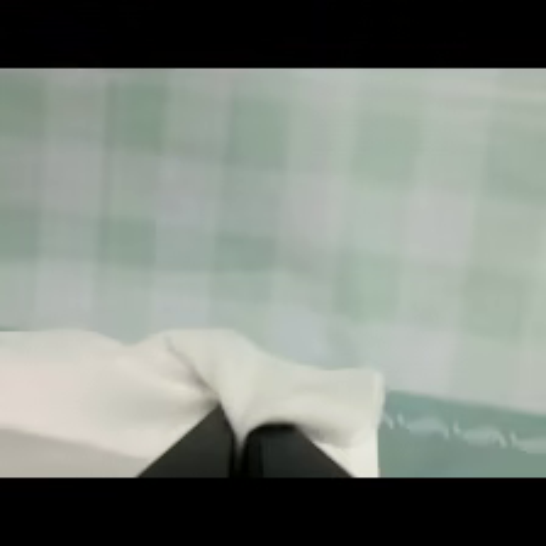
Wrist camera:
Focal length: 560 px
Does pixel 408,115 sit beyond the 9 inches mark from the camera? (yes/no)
yes

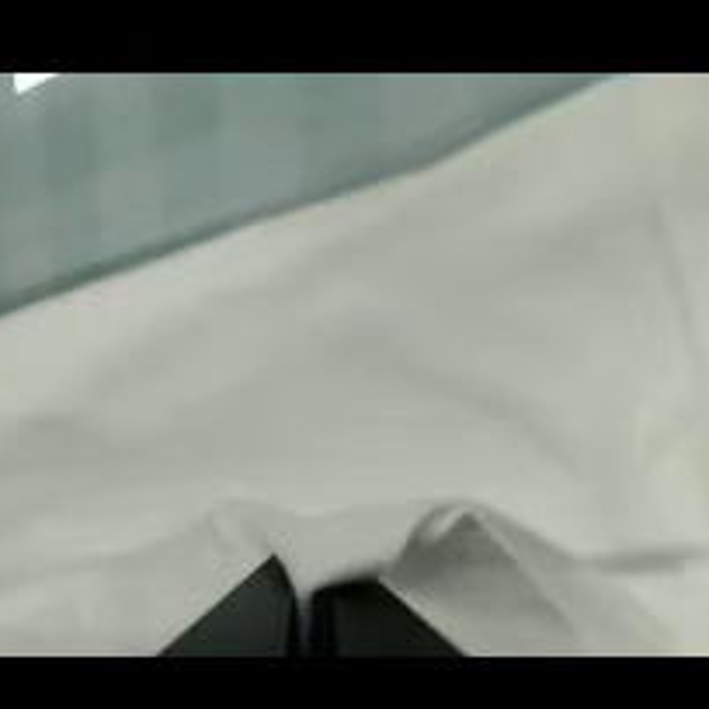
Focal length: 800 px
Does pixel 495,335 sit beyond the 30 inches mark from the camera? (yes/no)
no

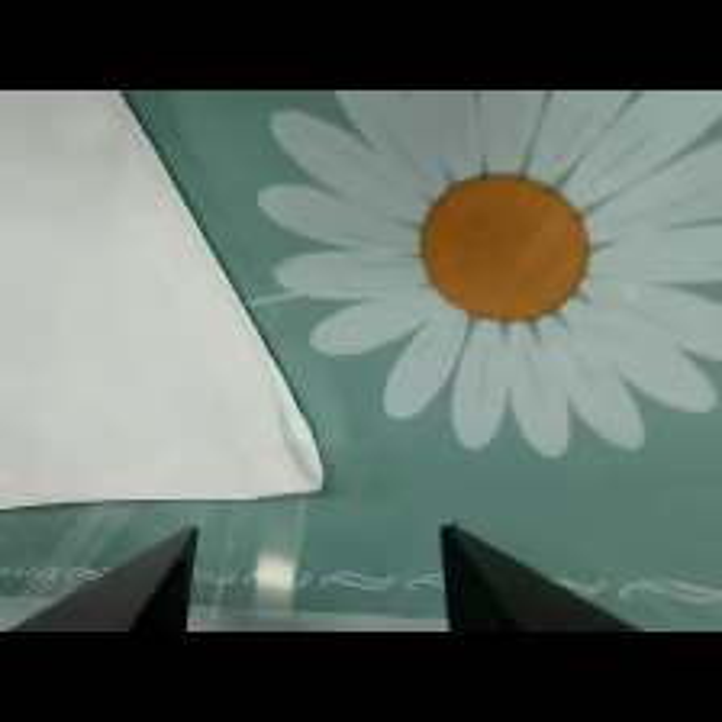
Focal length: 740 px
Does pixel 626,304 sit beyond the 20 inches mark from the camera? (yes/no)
no

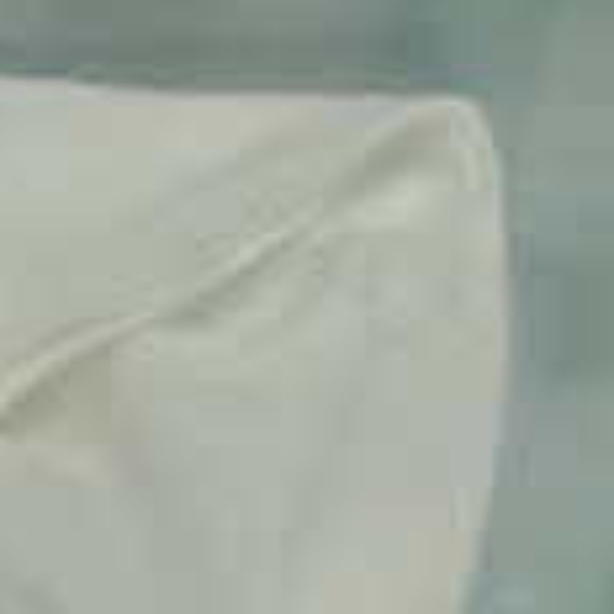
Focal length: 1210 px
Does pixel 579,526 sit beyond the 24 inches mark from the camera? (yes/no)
no

